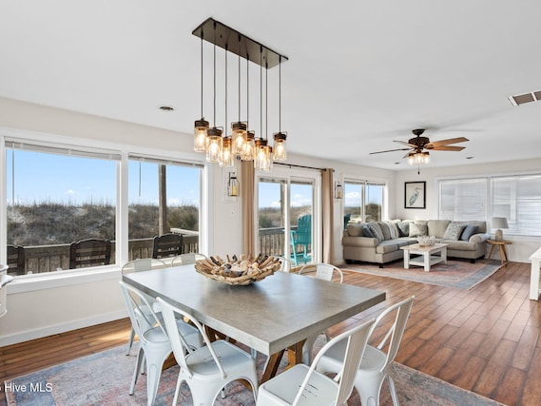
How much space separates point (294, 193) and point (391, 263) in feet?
9.44

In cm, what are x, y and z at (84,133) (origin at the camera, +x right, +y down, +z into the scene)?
(-211, -79, 359)

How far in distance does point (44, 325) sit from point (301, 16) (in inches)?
149

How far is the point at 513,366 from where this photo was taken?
269 centimetres

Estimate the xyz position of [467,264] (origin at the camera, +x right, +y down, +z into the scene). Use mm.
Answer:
(4362, 1368, 7038)

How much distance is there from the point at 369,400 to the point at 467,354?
174 centimetres

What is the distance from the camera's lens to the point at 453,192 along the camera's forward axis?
8.59m

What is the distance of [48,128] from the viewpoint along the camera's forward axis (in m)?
3.35

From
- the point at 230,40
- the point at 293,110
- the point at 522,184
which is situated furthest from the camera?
the point at 522,184

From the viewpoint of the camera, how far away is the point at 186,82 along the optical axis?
2764mm

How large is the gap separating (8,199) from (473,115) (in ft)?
17.0

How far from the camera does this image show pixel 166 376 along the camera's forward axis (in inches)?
99.4

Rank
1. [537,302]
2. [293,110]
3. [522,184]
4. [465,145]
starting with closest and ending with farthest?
[293,110] → [537,302] → [465,145] → [522,184]

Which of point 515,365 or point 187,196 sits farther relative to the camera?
point 187,196

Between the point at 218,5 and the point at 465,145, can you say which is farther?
the point at 465,145

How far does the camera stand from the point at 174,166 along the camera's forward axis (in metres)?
4.51

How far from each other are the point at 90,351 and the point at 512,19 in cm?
410

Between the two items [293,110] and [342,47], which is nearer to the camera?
[342,47]

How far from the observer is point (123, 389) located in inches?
92.2

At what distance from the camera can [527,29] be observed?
1932mm

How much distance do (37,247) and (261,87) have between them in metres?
2.95

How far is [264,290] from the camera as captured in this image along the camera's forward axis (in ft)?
7.51

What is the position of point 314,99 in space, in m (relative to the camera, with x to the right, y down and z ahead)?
(0.44, -1.05, 3.20)
